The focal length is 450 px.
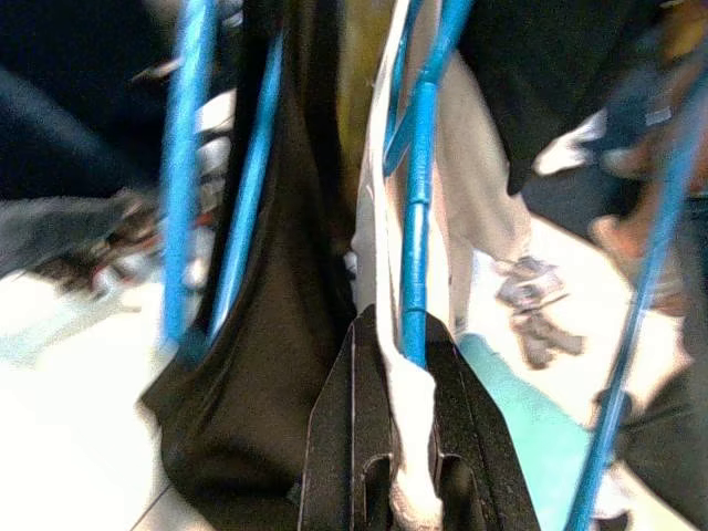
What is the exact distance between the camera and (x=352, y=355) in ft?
0.252

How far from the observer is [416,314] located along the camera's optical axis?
0.262ft

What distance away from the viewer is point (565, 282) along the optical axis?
101.0 cm

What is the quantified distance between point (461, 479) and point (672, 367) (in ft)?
3.246

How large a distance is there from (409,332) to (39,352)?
1.030m

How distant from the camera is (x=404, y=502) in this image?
0.062 meters

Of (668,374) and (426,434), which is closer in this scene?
(426,434)

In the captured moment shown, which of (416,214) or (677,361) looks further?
(677,361)

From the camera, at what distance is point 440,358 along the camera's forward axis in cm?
7.8

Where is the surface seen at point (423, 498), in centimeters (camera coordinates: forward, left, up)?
(6.2, -1.0, -3.4)

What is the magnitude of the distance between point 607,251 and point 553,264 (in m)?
0.129

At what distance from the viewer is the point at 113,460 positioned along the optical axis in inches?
30.78

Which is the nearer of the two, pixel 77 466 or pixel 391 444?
pixel 391 444

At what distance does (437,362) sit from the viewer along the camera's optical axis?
77 mm

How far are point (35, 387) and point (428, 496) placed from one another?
39.78 inches

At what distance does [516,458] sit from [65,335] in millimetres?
1033

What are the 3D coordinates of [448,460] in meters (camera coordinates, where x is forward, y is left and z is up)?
(0.065, -0.014, -0.029)

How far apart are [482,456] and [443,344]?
20 millimetres

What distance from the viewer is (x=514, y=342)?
35.98 inches

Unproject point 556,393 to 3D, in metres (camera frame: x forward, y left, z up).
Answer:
(0.858, -0.395, -0.259)

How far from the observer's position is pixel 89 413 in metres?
0.819
